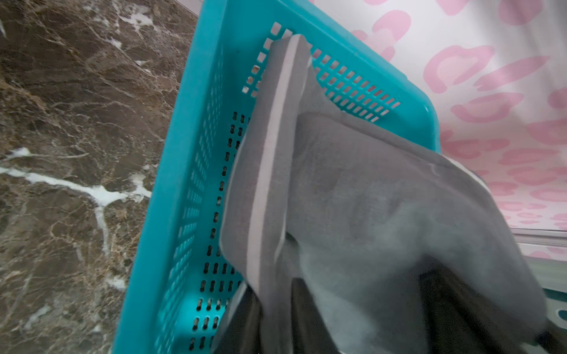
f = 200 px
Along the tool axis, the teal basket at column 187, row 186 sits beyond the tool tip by 0.025 m.
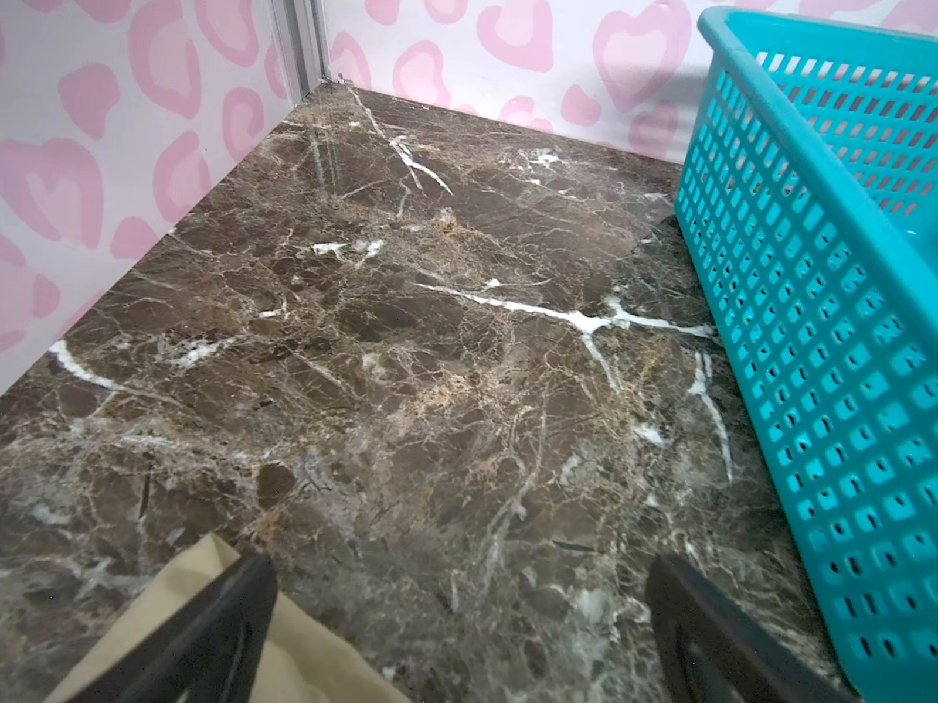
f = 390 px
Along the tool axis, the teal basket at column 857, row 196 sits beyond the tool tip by 0.072 m.
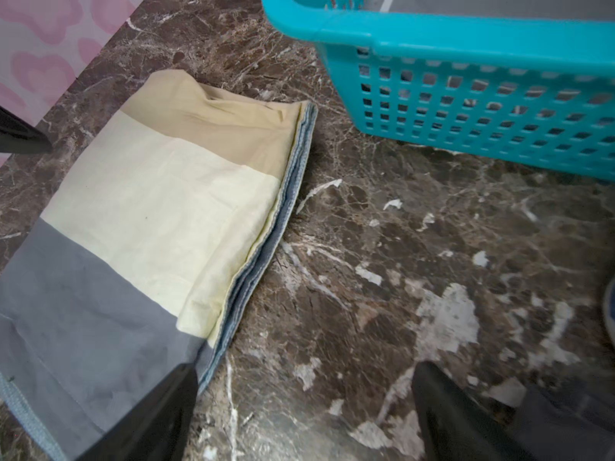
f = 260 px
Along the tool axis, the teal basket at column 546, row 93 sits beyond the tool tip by 0.058 m.
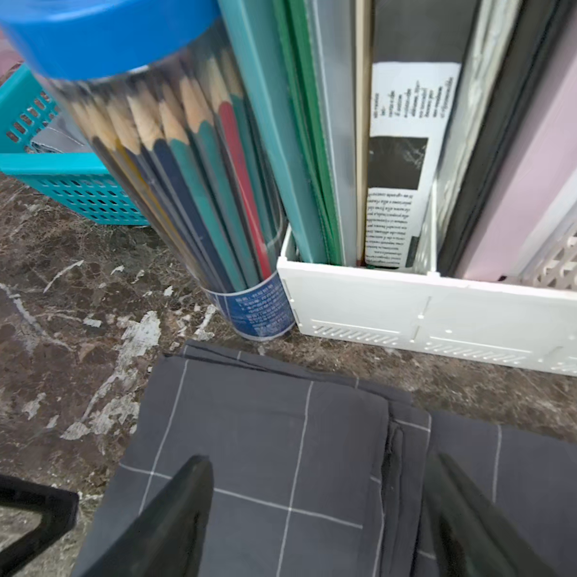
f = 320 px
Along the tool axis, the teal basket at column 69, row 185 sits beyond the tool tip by 0.204 m.
